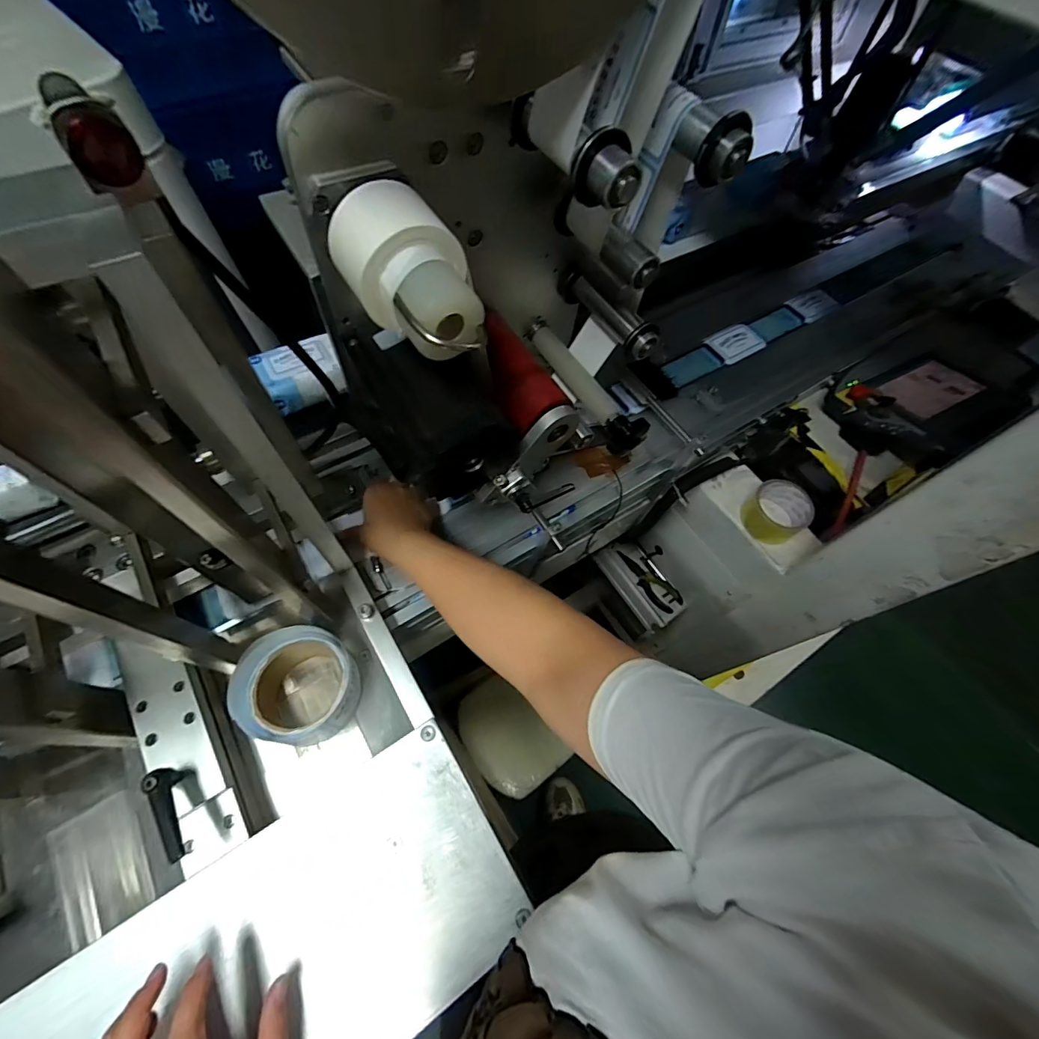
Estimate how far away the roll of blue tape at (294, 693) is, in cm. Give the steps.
Edge pixels: (227, 686), (361, 686)
Real span ≈ 13.1 cm
Apparent span = 361 − 227 = 134 px
Focal length ≈ 460 px
Depth = focal length × real span ÷ apparent span = 460 × 13.1 ÷ 134 = 45.0 cm
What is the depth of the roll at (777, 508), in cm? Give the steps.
Edge pixels: (740, 512), (815, 512)
Real span ≈ 11.5 cm
Apparent span = 815 − 740 = 75 px
Depth = focal length × real span ÷ apparent span = 460 × 11.5 ÷ 75 = 70.5 cm
